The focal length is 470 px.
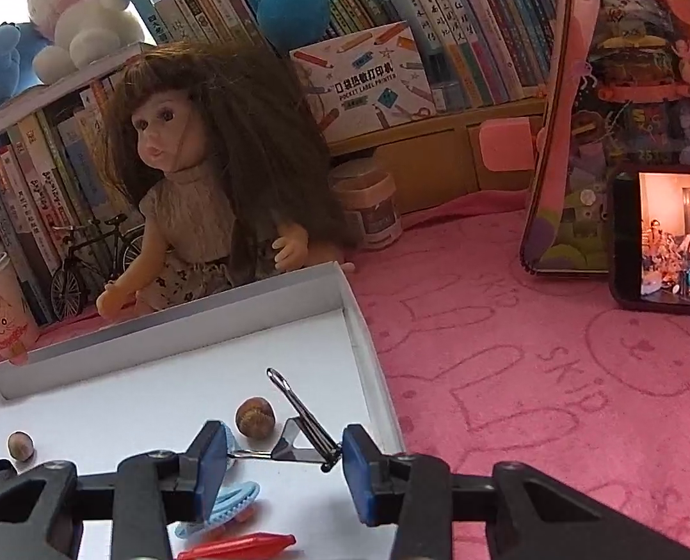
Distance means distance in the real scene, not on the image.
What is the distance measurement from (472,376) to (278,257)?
0.156 meters

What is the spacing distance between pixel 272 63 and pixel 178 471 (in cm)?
34.5

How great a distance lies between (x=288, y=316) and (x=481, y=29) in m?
0.345

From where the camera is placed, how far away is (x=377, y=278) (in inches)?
14.21

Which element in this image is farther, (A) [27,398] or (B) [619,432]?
(A) [27,398]

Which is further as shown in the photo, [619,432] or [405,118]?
[405,118]

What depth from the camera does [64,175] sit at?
0.451 meters

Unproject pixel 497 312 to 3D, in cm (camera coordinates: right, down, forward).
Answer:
(9.2, 1.8, 27.7)

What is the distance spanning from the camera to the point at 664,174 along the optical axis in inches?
8.62

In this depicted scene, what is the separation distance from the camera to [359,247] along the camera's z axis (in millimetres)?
406

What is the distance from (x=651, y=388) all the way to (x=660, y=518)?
0.072 meters

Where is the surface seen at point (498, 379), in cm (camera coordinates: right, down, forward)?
(7.6, 4.7, 22.2)

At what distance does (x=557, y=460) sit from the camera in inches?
6.57

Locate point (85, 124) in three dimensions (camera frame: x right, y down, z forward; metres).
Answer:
(-0.272, -0.174, 0.441)

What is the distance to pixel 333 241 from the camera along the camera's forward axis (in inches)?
14.81

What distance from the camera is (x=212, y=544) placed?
0.504 feet

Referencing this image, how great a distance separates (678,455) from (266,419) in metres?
0.186

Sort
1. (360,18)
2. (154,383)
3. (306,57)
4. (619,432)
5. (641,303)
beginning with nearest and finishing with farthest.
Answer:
(619,432) → (641,303) → (154,383) → (306,57) → (360,18)

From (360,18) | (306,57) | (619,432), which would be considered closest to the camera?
(619,432)

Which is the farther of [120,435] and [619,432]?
[120,435]

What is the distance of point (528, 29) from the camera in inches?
17.20

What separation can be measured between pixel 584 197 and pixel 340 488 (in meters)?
0.217

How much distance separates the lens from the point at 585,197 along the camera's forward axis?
26.3 centimetres
